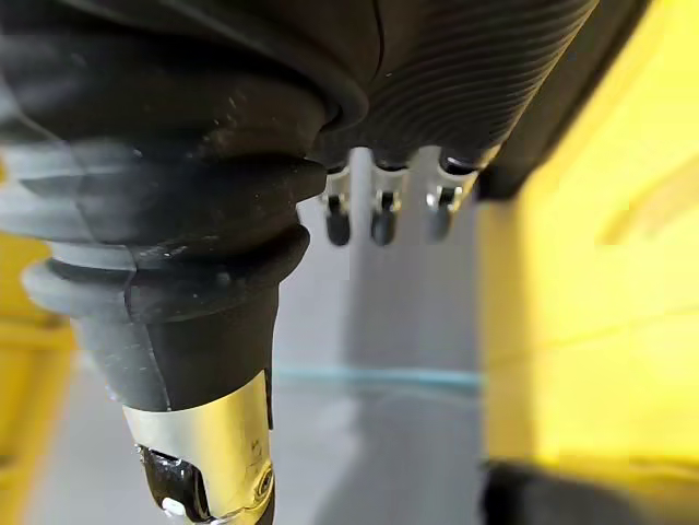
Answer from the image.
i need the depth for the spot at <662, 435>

4.4 inches.

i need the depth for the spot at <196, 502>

3.0 inches.

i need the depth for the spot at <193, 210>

1.9 inches.

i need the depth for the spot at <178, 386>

2.5 inches.

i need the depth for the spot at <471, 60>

2.6 inches.

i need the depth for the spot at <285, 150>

2.4 inches.

